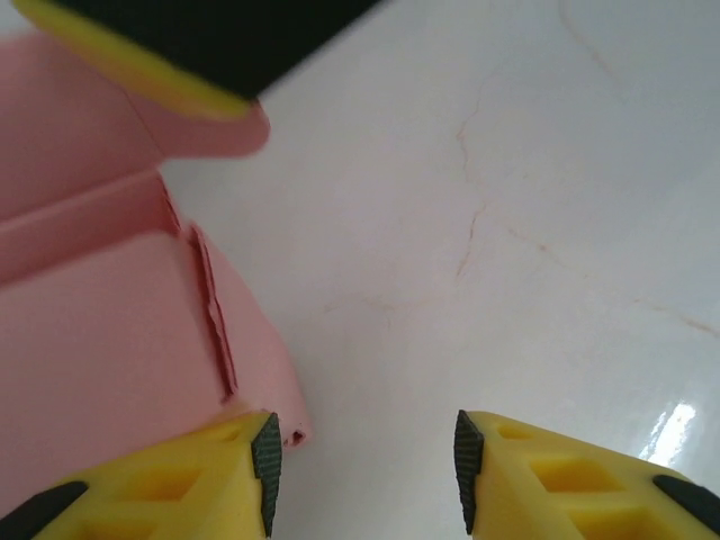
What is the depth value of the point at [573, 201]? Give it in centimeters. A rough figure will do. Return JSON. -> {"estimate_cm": 22}
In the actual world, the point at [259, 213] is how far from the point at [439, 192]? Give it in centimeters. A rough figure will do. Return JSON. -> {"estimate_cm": 9}
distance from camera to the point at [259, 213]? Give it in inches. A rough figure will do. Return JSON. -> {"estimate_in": 9}
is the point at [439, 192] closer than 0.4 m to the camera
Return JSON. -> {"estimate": true}
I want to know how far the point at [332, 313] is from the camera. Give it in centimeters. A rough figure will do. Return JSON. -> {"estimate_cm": 20}
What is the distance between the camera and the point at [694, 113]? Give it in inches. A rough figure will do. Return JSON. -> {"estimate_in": 10}
